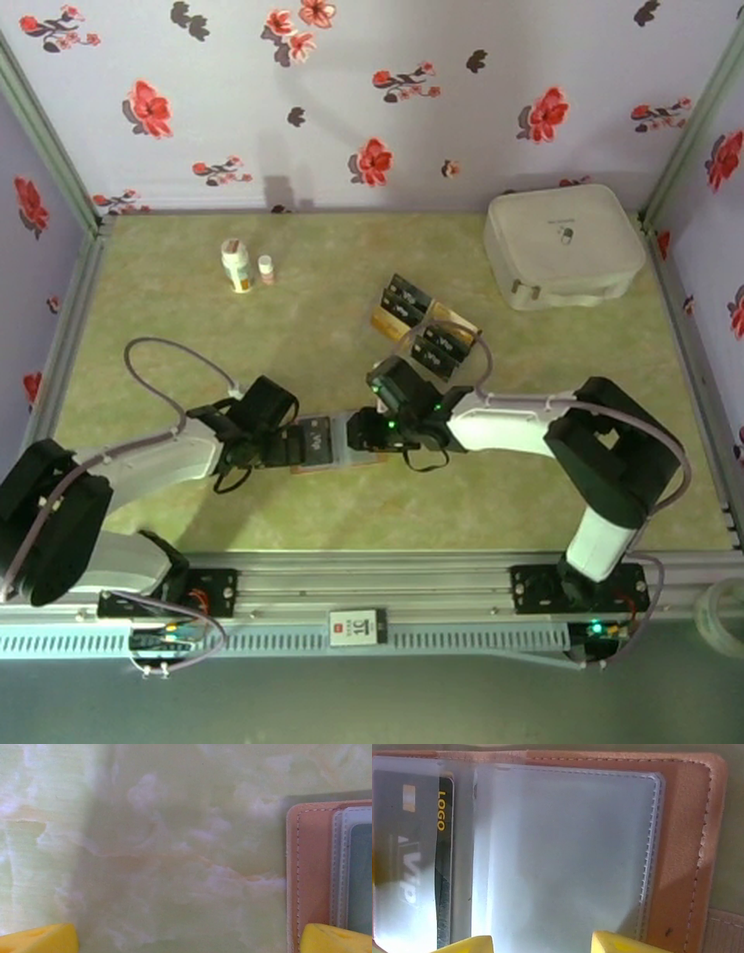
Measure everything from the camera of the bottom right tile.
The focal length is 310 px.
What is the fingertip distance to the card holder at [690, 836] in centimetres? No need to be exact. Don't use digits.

five centimetres

